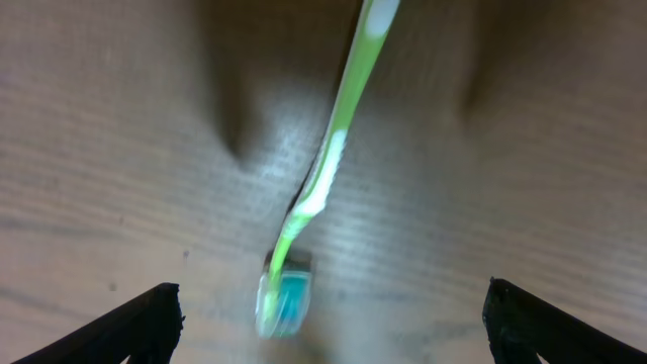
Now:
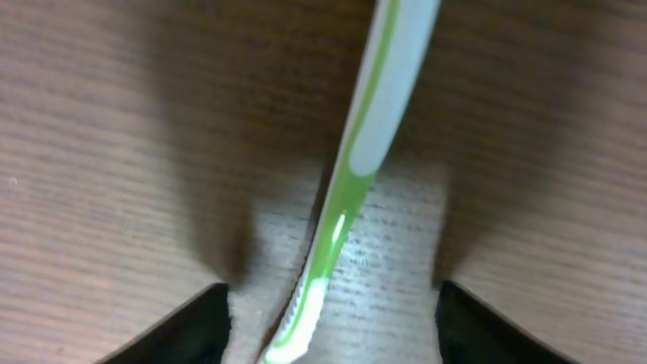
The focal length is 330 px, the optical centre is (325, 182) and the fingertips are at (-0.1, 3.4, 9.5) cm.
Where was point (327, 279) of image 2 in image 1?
[345, 132]
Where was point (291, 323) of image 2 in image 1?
[314, 177]
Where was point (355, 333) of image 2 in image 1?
[362, 201]
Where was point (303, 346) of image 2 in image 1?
[323, 199]
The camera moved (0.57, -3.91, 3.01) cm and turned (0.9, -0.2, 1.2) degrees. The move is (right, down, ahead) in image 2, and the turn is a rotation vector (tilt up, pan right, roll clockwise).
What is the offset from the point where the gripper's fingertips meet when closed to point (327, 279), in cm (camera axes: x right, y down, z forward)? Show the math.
Match in image 1: (345, 132)
Lens distortion: small
With the camera's turn undone = (345, 132) rotated by (-0.9, 0.2, -1.2) degrees = (345, 137)
Parallax in y = 137 − 279 = -142 px
Pixels from centre = 137 − 182 = -45 px
Depth = (focal length × move down − pixels from centre × move ahead) / parallax = (330 × (-3.91) − (-45) × 3.01) / (-142) = (-1290.3 − (-135.45)) / (-142) = -1154.85 / (-142) = 8.1 cm
Right of the camera = (x − centre x) × depth / focal length = (327 − 325) × 8.1 / 330 = 0.0 cm
Down from the camera = (y − centre y) × depth / focal length = (279 − 182) × 8.1 / 330 = 2.4 cm
Offset = (right, down, depth) − fingertips = (0.0, 2.4, 8.1) − (-0.1, 3.4, 9.5) = (0.1, -1.0, -1.4) cm
If I closed now, would that point be between the fingertips? maybe
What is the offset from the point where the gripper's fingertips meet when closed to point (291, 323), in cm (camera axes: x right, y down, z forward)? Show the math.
Match in image 1: (314, 177)
Lens distortion: small
With the camera's turn undone = (314, 177) rotated by (-0.9, 0.2, -1.2) degrees = (315, 182)
Parallax in y = 182 − 323 = -141 px
Pixels from centre = 182 − 182 = 0 px
Depth = (focal length × move down − pixels from centre × move ahead) / parallax = (330 × (-3.91) − 0 × 3.01) / (-141) = (-1290.3 − 0) / (-141) = -1290.3 / (-141) = 9.2 cm
Right of the camera = (x − centre x) × depth / focal length = (291 − 325) × 9.2 / 330 = -0.9 cm
Down from the camera = (y − centre y) × depth / focal length = (323 − 182) × 9.2 / 330 = 3.9 cm
Offset = (right, down, depth) − fingertips = (-0.9, 3.9, 9.2) − (-0.1, 3.4, 9.5) = (-0.8, 0.5, -0.3) cm
If I closed now, would that point be between the fingertips? yes
